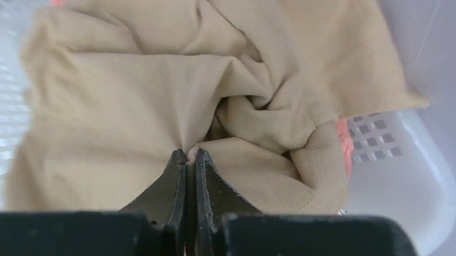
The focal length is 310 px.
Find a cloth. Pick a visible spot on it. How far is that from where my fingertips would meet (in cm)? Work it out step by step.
Where the fingertips would meet: at (193, 157), depth ≈ 14.9 cm
Cloth: at (160, 60), depth ≈ 17.8 cm
Ahead = object depth − fingertip depth = 17.8 − 14.9 = 2.9 cm
Right of the fingertips ≈ -1.9 cm
Down from the fingertips ≈ -5.3 cm
Straight-line distance = √(ahead² + right² + down²) = √(2.9² + (-1.9)² + (-5.3)²) = 6.3 cm
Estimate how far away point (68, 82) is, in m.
0.19
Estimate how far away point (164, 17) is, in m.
0.19
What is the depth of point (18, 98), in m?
0.26
